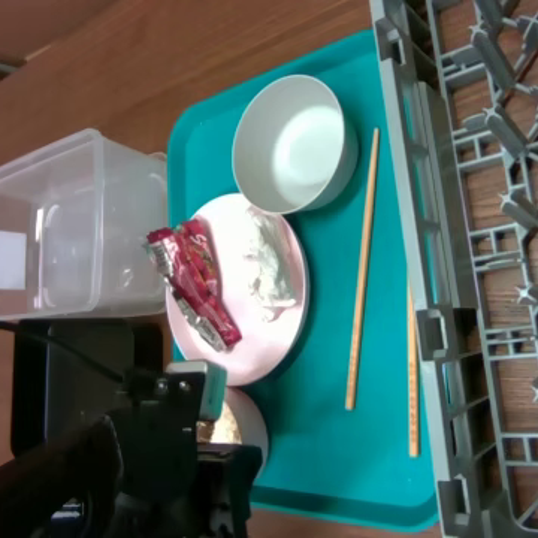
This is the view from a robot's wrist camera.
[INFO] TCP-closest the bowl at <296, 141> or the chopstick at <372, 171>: chopstick
